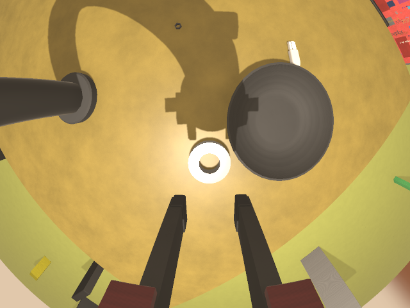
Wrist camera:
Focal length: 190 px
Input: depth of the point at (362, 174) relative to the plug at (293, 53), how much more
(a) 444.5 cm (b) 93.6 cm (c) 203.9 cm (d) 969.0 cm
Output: b
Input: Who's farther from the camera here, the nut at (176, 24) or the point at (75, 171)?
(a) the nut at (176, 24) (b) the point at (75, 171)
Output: b
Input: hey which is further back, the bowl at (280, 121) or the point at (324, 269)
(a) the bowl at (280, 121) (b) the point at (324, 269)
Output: b
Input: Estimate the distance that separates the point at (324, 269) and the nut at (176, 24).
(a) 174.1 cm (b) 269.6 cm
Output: a
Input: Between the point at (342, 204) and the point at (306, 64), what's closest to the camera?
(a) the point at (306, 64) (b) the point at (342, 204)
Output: a
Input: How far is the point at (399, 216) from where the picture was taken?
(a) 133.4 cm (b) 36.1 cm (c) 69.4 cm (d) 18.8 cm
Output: a
